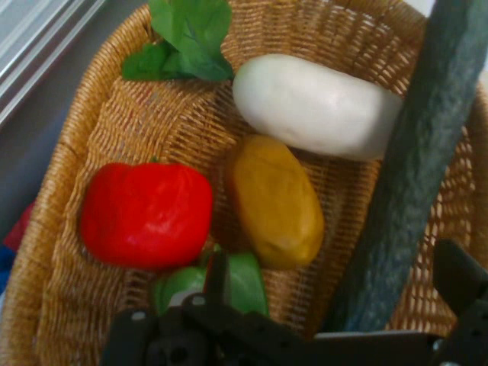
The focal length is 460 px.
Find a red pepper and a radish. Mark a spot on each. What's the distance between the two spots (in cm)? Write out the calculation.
Red pepper: pixel (146, 214), depth ≈ 25.9 cm
Radish: pixel (314, 105), depth ≈ 30.3 cm
Difference in the image plane ≈ 12.2 cm
Depth difference = 30.3 − 25.9 = 4.4 cm
Straight-line distance = √(difference in the image plane² + depth difference²) = √(12.2² + 4.4²) = 13.0 cm
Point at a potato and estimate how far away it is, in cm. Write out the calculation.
Location: (276, 200)
Opposite edges: (243, 139), (306, 265)
Apparent span = √((306 − 243)² + (265 − 139)²) = 141 px
Actual span ≈ 9.1 cm
Depth = focal length × actual span / apparent span = 460 × 9.1 / 141 = 29.7 cm
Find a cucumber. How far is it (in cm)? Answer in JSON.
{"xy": [415, 175], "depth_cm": 26.7}
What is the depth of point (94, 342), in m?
0.29
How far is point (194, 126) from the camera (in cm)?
34.8
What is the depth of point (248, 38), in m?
0.36
